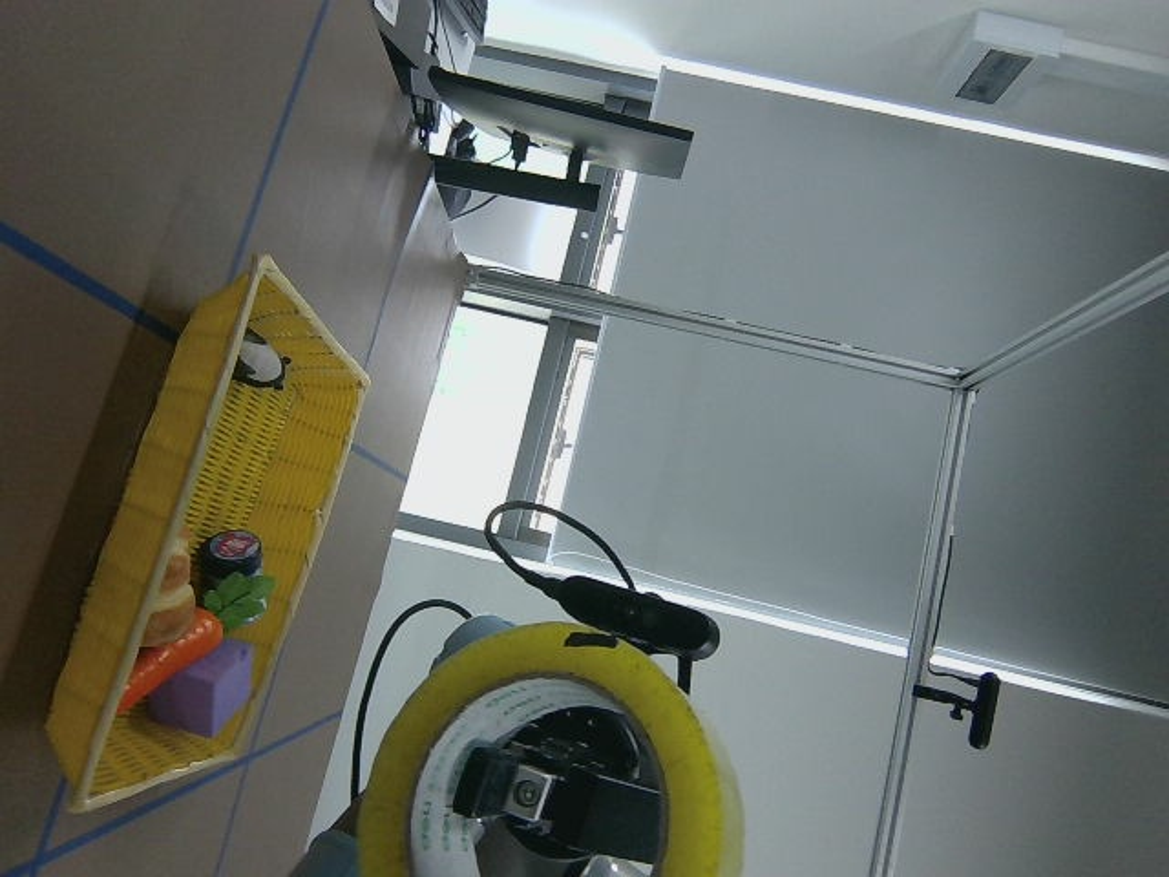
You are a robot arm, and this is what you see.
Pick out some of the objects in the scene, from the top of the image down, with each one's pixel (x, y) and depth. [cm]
1. black monitor: [583, 130], 106.0 cm
2. black and white object: [258, 364], 69.4 cm
3. yellow plastic basket: [216, 452], 73.9 cm
4. black round container: [227, 552], 74.4 cm
5. brown toy bread: [172, 607], 61.8 cm
6. orange toy carrot: [152, 665], 64.8 cm
7. purple block: [205, 695], 70.6 cm

